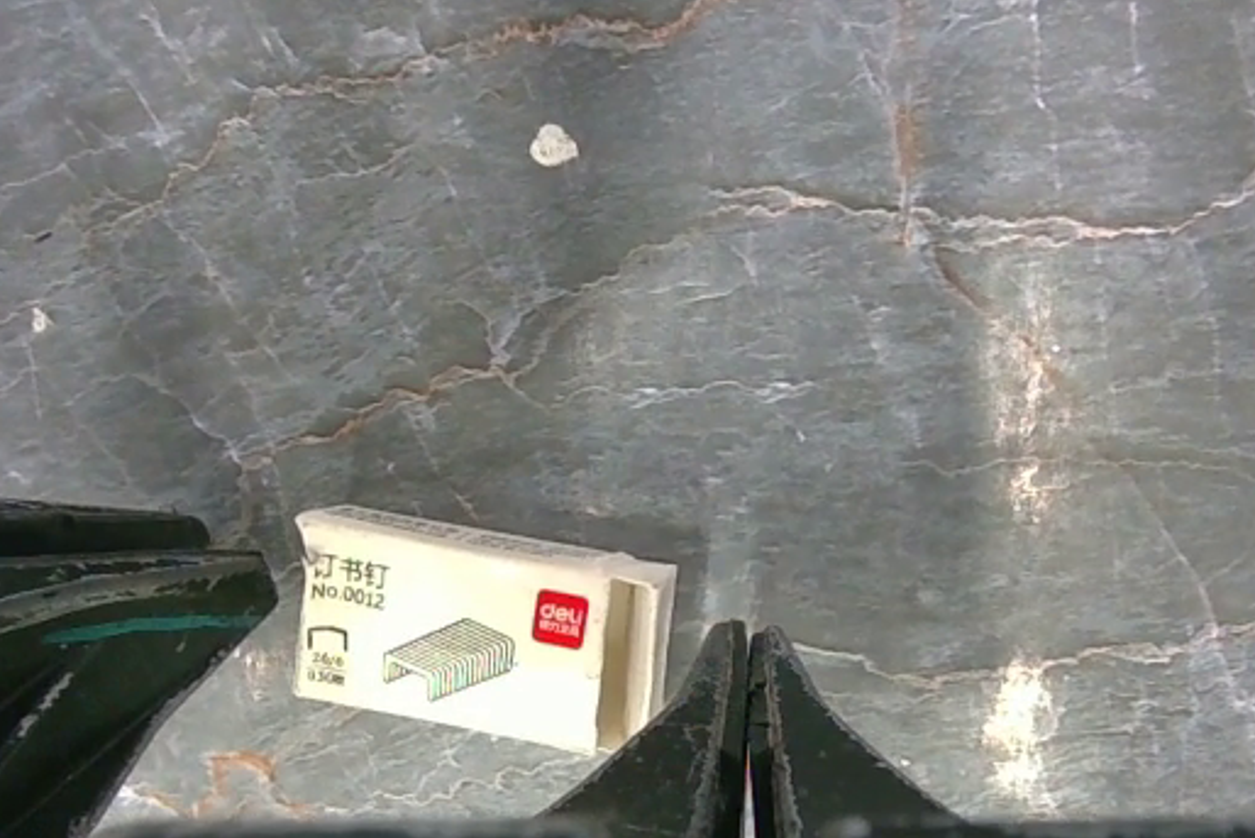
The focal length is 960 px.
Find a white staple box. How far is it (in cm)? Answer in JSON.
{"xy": [472, 629], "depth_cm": 15.0}
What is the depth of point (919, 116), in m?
0.139
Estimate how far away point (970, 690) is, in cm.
16.2
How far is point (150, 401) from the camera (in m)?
0.167
